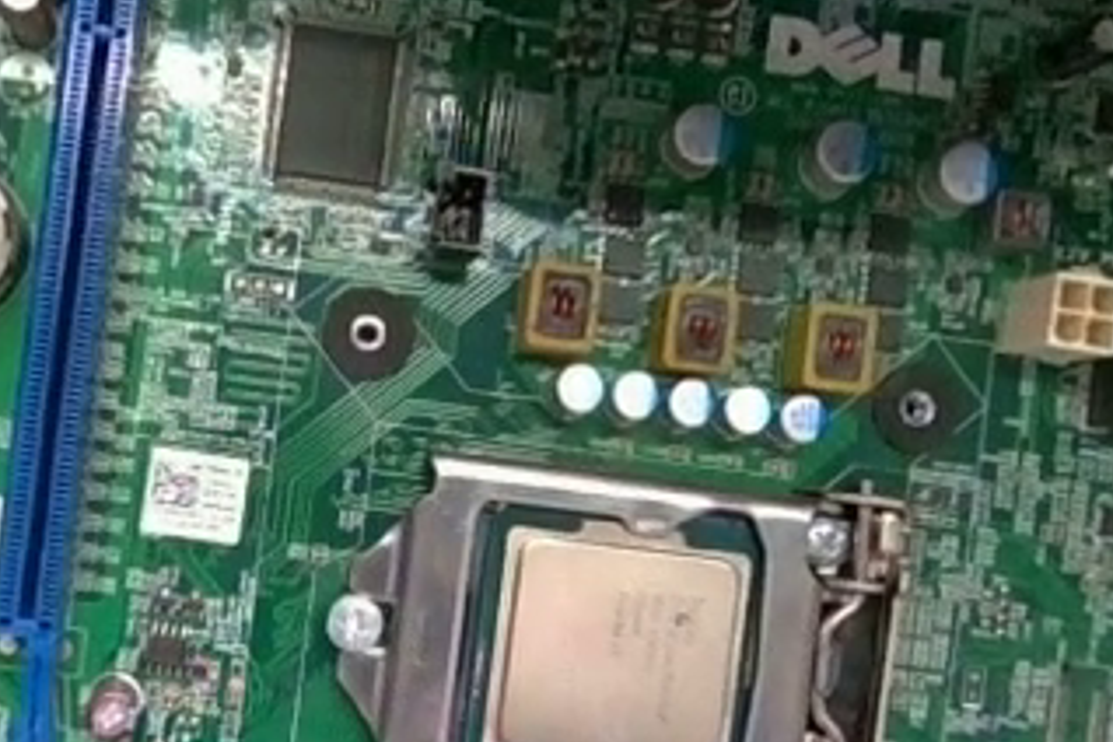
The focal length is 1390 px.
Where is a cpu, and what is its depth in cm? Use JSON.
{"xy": [614, 649], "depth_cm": 18.0}
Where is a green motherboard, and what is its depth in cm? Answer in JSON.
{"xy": [320, 295], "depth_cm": 18.3}
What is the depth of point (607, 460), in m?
0.18
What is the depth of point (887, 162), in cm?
18.8
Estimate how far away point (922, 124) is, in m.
0.19
